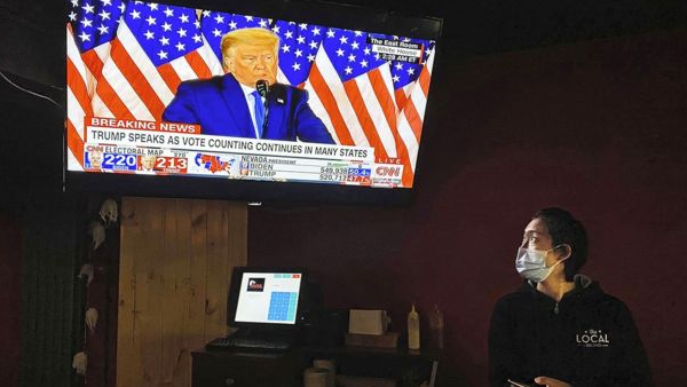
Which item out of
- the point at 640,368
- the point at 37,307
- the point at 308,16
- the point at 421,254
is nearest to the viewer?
the point at 640,368

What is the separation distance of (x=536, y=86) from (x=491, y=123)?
1.02ft

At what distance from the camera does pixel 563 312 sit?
2401 millimetres

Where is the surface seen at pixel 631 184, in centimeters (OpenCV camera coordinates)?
(151, -4, 292)

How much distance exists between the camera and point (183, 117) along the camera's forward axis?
2680 millimetres

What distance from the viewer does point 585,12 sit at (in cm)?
287

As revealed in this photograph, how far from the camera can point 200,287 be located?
3.20 m

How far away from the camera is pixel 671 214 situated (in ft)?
9.33

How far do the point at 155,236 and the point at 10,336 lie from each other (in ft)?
8.06

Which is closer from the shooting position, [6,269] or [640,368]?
[640,368]

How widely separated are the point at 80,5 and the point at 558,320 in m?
2.55

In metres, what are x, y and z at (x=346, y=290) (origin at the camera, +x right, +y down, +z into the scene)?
(0.02, 0.59, 3.38)

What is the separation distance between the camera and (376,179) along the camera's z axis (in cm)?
297

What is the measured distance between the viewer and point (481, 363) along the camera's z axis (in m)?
3.10

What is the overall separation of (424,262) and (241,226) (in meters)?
1.12

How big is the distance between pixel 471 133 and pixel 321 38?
1062 mm

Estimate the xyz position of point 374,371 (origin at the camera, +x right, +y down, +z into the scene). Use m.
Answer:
(0.18, 1.01, 3.14)

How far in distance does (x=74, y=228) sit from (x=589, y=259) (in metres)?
3.58

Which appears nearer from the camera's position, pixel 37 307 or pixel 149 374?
pixel 149 374

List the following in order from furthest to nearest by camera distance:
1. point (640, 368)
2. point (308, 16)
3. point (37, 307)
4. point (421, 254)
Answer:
1. point (37, 307)
2. point (421, 254)
3. point (308, 16)
4. point (640, 368)

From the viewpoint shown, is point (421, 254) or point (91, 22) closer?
point (91, 22)

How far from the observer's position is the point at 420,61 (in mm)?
2968

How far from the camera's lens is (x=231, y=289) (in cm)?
295
